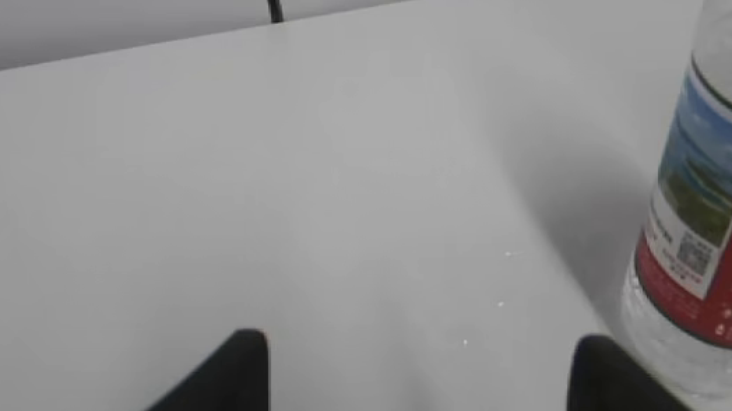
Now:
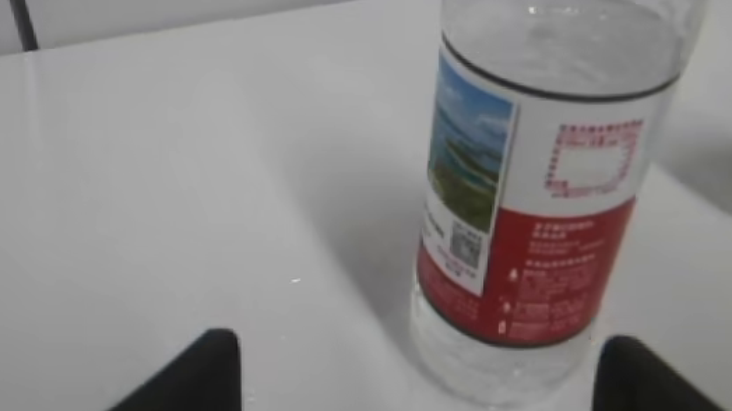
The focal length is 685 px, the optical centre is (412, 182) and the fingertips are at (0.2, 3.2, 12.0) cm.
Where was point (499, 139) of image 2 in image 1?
out of view
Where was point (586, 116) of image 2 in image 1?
out of view
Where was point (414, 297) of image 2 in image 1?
[630, 287]
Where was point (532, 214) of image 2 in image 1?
out of view
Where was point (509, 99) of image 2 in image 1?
out of view
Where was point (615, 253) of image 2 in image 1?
out of view
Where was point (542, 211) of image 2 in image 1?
out of view
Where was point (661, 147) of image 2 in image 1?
out of view
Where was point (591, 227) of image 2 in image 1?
out of view
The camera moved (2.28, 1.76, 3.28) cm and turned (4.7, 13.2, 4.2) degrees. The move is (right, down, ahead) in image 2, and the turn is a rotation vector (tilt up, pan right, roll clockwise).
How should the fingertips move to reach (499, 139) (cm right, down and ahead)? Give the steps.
Match in image 1: out of view, so can't triangulate
Depth by eye ≈ 16.4 cm
Right of the camera = (x − centre x) × depth / focal length = (499 − 412) × 16.4 / 685 = 2.1 cm
Down from the camera = (y − centre y) × depth / focal length = (139 − 182) × 16.4 / 685 = -1.0 cm
Offset = (right, down, depth) − fingertips = (2.1, -1.0, 16.4) − (0.2, 3.2, 12.0) = (1.9, -4.2, 4.4) cm
Is that point where the fingertips would close? no
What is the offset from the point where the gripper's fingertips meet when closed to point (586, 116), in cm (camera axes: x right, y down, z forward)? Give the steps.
Match in image 1: out of view, so can't triangulate
Depth by eye ≈ 15.5 cm
Right of the camera = (x − centre x) × depth / focal length = (586 − 412) × 15.5 / 685 = 3.9 cm
Down from the camera = (y − centre y) × depth / focal length = (116 − 182) × 15.5 / 685 = -1.5 cm
Offset = (right, down, depth) − fingertips = (3.9, -1.5, 15.5) − (0.2, 3.2, 12.0) = (3.7, -4.7, 3.5) cm
Is that point where the fingertips would close? no
